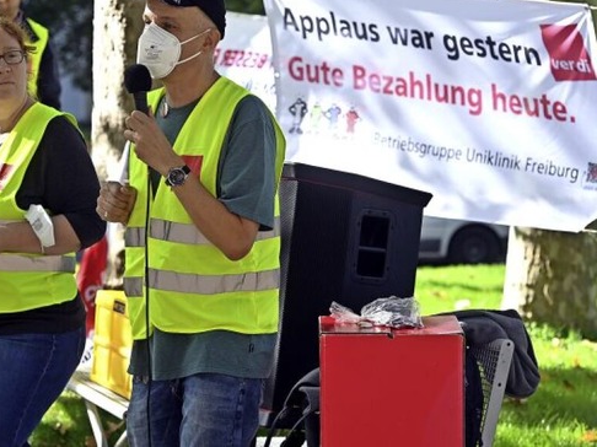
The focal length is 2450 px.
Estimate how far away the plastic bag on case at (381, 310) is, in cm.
742.5
